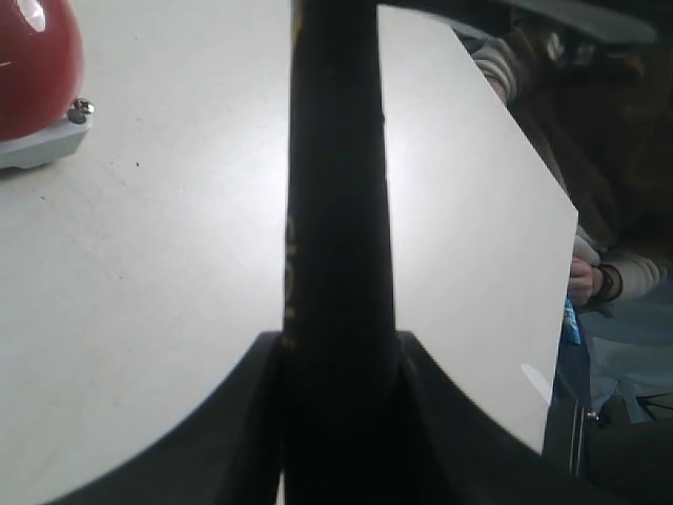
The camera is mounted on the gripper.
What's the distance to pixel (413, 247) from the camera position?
roughly 0.406 meters

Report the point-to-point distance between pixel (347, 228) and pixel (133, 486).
roughly 0.055 meters

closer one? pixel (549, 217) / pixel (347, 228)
pixel (347, 228)

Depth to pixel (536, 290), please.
roughly 0.535 meters

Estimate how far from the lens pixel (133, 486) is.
roughly 0.060 meters

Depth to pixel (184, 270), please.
roughly 0.253 meters

